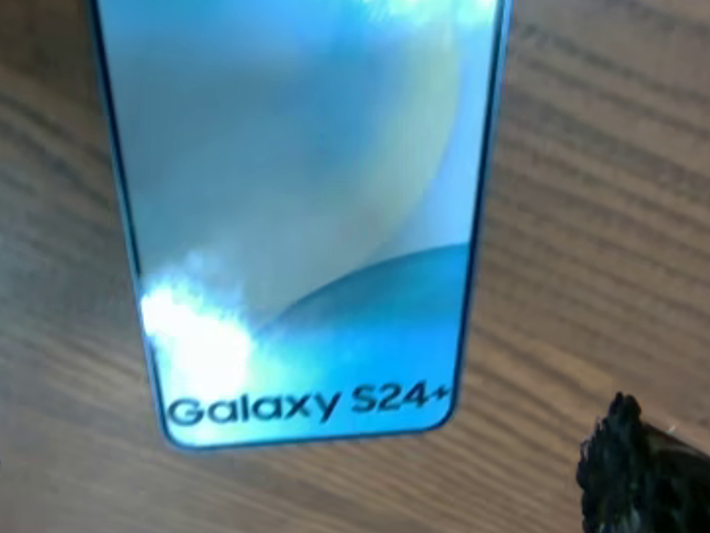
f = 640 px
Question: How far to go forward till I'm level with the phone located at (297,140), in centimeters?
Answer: Measured along the approach axis, the fingertips are short of the phone located at (297,140) by 4.8 centimeters.

